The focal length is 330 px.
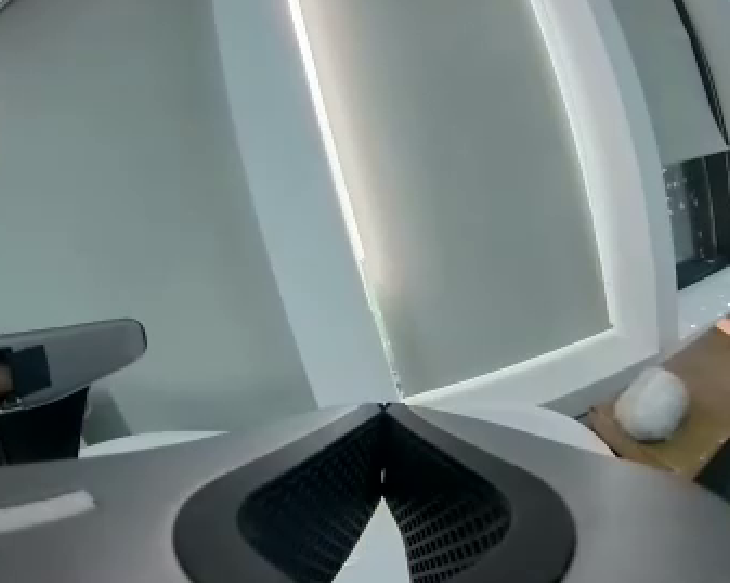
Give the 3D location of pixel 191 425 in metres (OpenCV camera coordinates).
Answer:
(-0.608, 0.481, 1.072)

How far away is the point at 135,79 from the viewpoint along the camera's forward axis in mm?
823

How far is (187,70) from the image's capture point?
81.9 centimetres

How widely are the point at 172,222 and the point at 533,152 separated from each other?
113.5 cm

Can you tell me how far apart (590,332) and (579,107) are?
0.75 meters

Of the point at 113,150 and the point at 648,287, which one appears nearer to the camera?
the point at 648,287

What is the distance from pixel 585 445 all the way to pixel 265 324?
0.88m

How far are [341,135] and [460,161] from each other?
355mm

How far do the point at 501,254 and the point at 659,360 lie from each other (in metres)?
0.60

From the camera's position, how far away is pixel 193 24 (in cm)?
78.3

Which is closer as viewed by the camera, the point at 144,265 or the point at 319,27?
the point at 319,27

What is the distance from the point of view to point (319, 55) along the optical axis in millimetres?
812

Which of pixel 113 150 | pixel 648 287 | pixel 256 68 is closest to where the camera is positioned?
pixel 256 68

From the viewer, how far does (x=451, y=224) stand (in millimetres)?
915

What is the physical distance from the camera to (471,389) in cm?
98.8

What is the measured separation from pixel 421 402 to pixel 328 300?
18.00 inches

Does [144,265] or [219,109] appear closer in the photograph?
[219,109]

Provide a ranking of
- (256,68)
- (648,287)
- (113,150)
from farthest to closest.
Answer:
(113,150) → (648,287) → (256,68)

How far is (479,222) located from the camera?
2.992ft

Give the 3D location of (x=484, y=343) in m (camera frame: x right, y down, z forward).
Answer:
(0.372, 0.170, 0.996)

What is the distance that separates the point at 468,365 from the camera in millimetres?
1012

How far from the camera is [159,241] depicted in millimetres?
940

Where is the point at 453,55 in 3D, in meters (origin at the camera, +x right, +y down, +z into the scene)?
(0.258, -0.699, 0.800)
